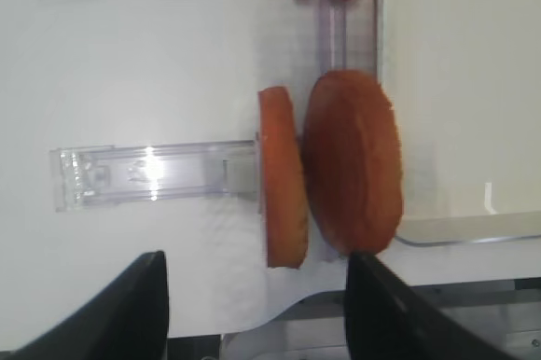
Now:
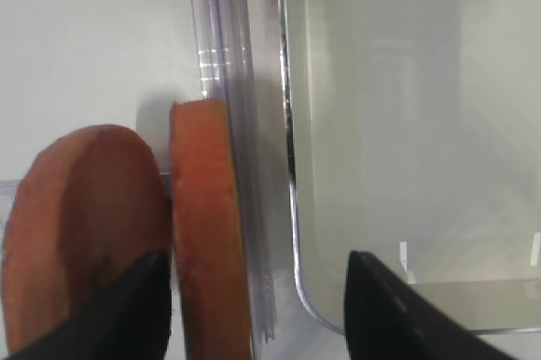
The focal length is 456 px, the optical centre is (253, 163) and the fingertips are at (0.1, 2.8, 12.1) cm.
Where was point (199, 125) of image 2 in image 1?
[362, 81]
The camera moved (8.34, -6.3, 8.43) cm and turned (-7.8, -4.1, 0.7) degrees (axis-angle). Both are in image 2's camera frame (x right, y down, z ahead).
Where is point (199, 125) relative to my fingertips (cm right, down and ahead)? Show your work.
In image 1: (362, 81)
Lens distortion: small
With the camera's turn undone = (362, 81) rotated by (7.8, 4.1, -0.7) degrees = (400, 11)
Disparity in x = 400 - 199 = 201 px
Pixels from centre = 400 - 253 = 147 px
Depth = (focal length × move right - pixels from centre × move ahead) / disparity = (456 × 8.34 - 147 × 8.43) / 201 = (3803.04 - 1239.21) / 201 = 2563.83 / 201 = 12.8 cm
Right of the camera = (x - centre x) × depth / focal length = (199 - 253) × 12.8 / 456 = -1.5 cm
Down from the camera = (y - centre y) × depth / focal length = (125 - 163) × 12.8 / 456 = -1.1 cm
Offset = (right, down, depth) - fingertips = (-1.5, -1.1, 12.8) - (0.1, 2.8, 12.1) = (-1.6, -3.9, 0.7) cm
Between the fingers? no
